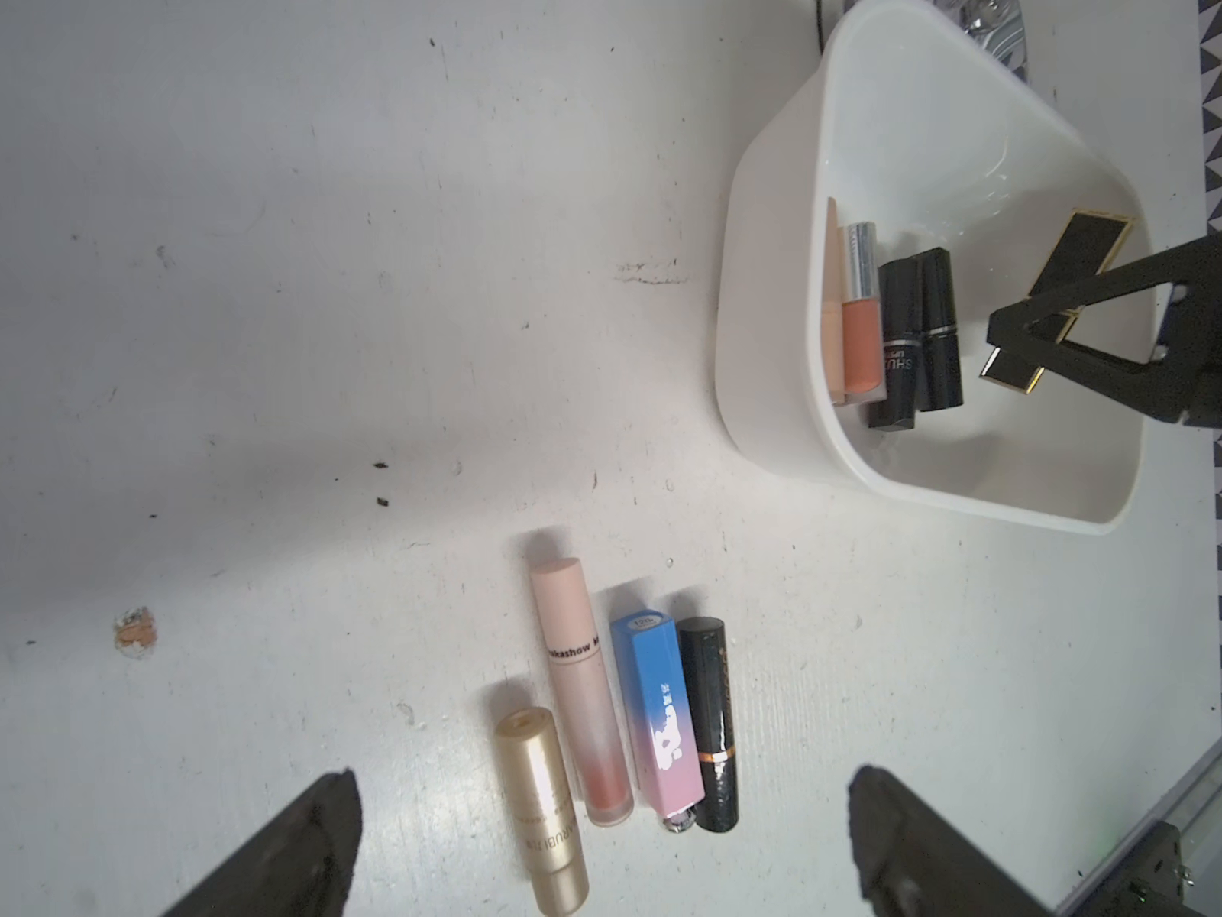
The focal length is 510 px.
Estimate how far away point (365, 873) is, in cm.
16.9
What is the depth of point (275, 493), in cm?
15.7
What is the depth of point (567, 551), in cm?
20.0
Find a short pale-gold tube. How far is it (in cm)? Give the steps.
Location: (527, 743)
Endpoints: (512, 819), (573, 805)
Apparent size = sqrt((573 - 512)^2 + (819 - 805)^2) = 63 px
Real size: about 2.2 cm
Distance = focal length * real size / apparent size = 510 * 2.2 / 63 = 17.8 cm
